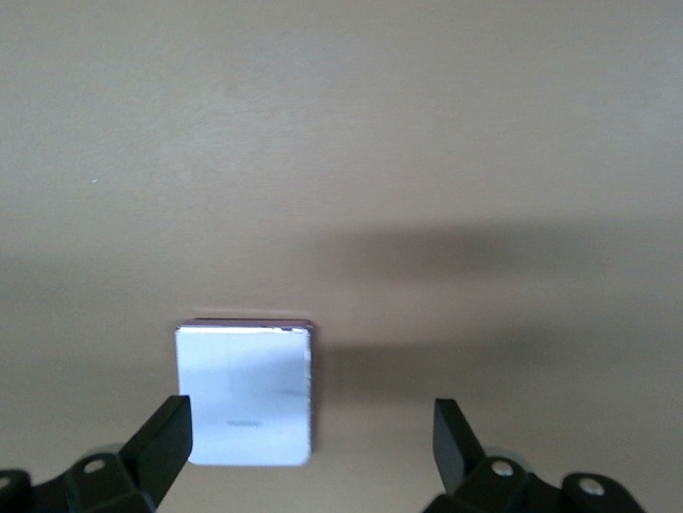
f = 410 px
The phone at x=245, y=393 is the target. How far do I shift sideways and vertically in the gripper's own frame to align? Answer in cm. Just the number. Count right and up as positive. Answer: (-4.6, -2.8)
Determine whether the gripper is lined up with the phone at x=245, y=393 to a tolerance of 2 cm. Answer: no
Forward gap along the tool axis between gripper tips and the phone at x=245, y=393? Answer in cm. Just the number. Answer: 7.3
